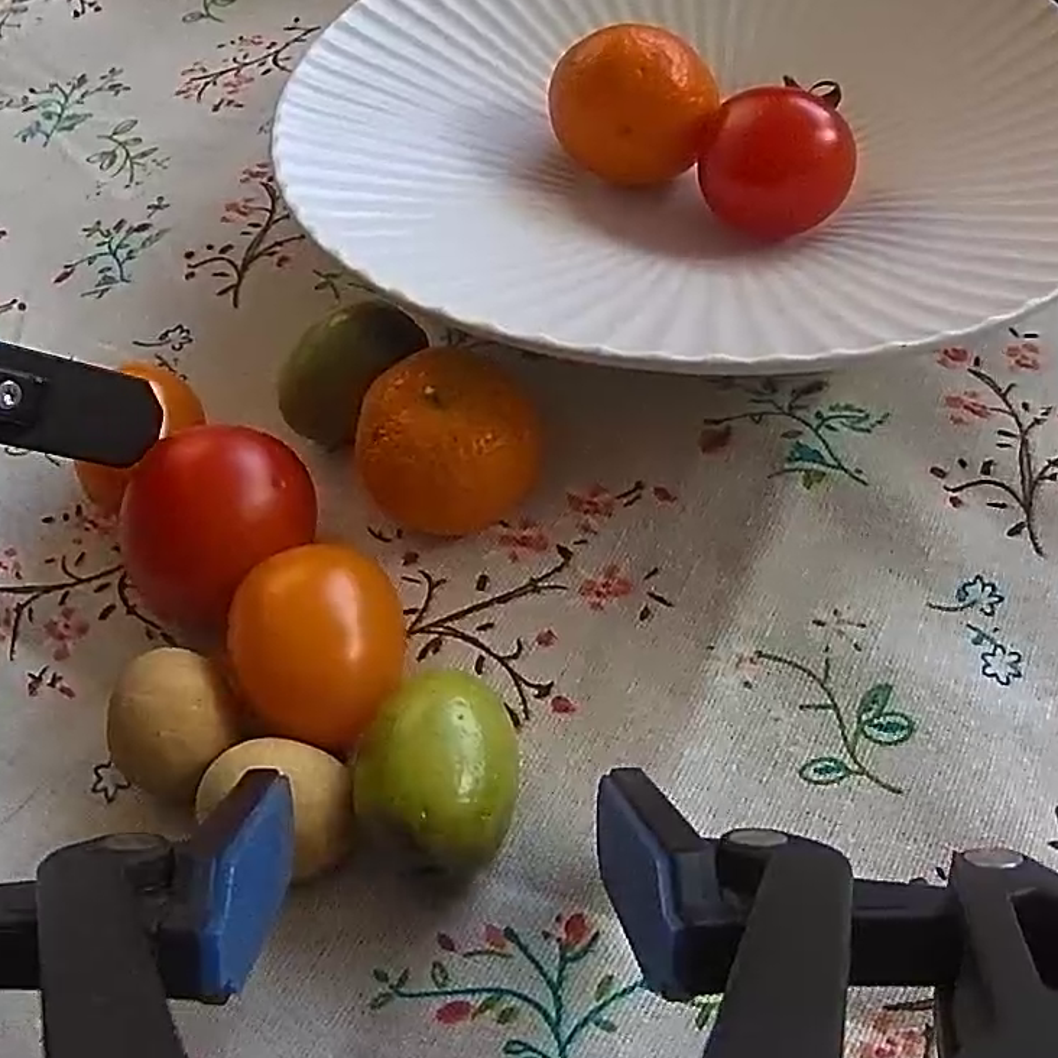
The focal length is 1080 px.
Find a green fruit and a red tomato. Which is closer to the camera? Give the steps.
Green fruit: at (437, 763), depth ≈ 16.7 cm
Red tomato: at (220, 496), depth ≈ 20.3 cm
Depths: 16.7 < 20.3
Answer: green fruit
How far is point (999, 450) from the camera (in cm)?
20.4
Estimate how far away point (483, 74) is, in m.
0.28
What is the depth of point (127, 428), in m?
0.20
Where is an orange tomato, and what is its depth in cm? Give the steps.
Pixel: (317, 641)
Endpoints: (284, 735), (347, 548)
Size in the image = √((347 − 284)² + (735 − 548)²) = 197 px
Real size ≈ 3.5 cm
Distance from the camera = focal length × real size / size in the image = 1080 × 3.5 / 197 = 19.2 cm
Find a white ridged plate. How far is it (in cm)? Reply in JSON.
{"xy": [421, 164], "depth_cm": 25.7}
